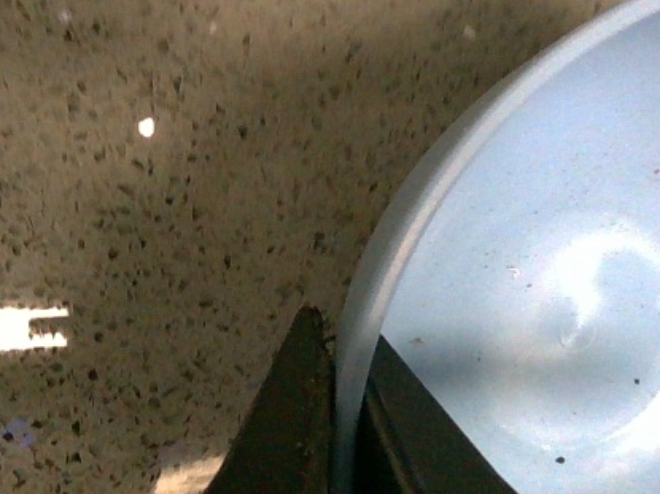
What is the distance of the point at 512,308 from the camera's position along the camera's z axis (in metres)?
0.133

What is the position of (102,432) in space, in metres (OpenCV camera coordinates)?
(-0.048, 0.040, 0.132)

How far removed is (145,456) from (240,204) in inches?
2.31

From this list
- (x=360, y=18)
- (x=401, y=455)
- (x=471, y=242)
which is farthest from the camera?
(x=360, y=18)

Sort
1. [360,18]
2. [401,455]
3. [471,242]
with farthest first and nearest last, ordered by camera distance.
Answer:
1. [360,18]
2. [471,242]
3. [401,455]

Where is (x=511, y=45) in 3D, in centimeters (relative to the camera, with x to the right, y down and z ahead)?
(4.5, -5.1, 16.3)

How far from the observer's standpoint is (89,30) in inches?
4.96

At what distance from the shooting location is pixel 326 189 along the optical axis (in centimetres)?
14.7

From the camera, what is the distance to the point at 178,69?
0.133 m

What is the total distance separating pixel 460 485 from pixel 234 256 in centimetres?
8.3

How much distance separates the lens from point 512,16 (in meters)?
0.162

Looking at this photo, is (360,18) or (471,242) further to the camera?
(360,18)

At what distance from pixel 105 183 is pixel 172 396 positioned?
4.8cm

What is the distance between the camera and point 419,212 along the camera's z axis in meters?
0.080

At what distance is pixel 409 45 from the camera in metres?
0.152

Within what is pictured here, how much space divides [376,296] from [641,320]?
0.087 metres

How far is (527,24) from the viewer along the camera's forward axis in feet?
0.537

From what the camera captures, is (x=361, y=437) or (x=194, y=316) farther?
(x=194, y=316)

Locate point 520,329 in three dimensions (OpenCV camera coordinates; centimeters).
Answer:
(3.8, 1.7, 13.5)

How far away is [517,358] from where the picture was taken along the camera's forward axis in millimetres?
136

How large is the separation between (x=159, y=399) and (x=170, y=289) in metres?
0.024

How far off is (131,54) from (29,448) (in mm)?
85

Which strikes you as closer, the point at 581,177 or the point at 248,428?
the point at 248,428
